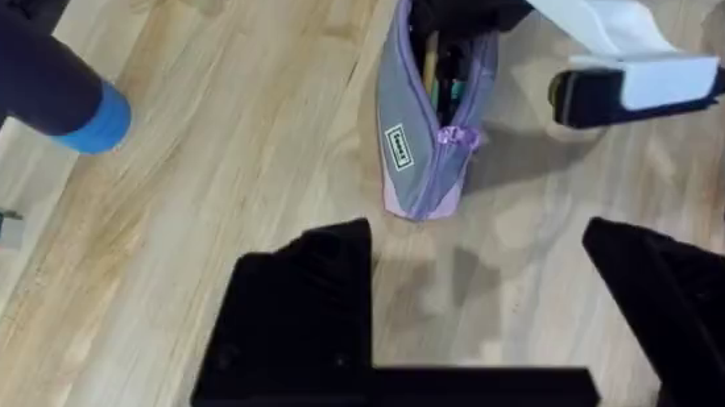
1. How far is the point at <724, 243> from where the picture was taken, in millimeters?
478 millimeters
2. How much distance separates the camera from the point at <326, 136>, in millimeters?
496 millimeters
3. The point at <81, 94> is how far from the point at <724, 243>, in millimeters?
625 millimeters
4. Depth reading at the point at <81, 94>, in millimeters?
418 millimeters
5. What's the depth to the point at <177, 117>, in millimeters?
499 millimeters
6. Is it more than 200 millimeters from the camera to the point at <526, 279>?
yes
